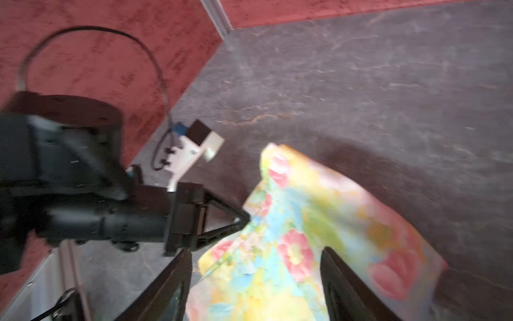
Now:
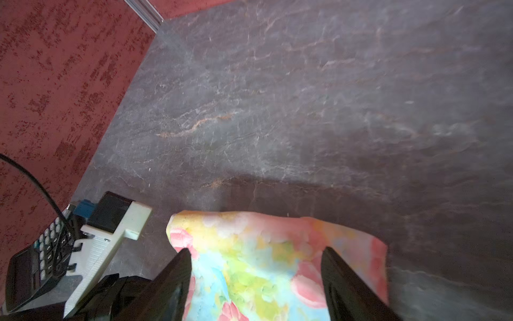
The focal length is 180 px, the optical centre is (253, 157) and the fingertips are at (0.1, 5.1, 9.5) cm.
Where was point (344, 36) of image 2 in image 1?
[409, 64]
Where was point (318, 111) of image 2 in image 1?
[378, 123]
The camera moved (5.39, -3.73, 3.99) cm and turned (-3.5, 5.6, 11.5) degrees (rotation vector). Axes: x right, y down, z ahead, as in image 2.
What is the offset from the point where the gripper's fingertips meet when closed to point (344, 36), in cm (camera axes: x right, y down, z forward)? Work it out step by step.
Same point in image 1: (409, 64)
Lens distortion: small, but non-square pixels can throw off triangulation
Depth ≈ 23.5 cm
Right of the camera ≈ 11.9 cm
Down from the camera ≈ -14.7 cm
Offset = (right, down, depth) − fingertips = (11.9, -14.7, 23.5) − (0.1, 5.1, 9.5) = (11.8, -19.8, 14.0) cm
Between the fingers? no
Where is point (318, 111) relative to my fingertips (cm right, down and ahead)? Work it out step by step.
Same point in image 1: (378, 123)
Lens distortion: small
Corrected for the turn = (378, 123) rotated by (3.5, -5.6, -11.5) degrees = (346, 92)
Shift in x = 346 − 318 = 28 px
Pixels from centre = 346 − 253 = 93 px
Depth = (focal length × move right − pixels from centre × move ahead) ÷ shift = (180 × 5.39 − 93 × 3.99) ÷ 28 = (970.2 − 371.07) ÷ 28 = 599.13 ÷ 28 = 21.4 cm
Right of the camera ≈ 7.8 cm
Down from the camera ≈ -5.1 cm
Offset = (right, down, depth) − fingertips = (7.8, -5.1, 21.4) − (0.1, 5.1, 9.5) = (7.7, -10.2, 11.9) cm
Between the fingers? no
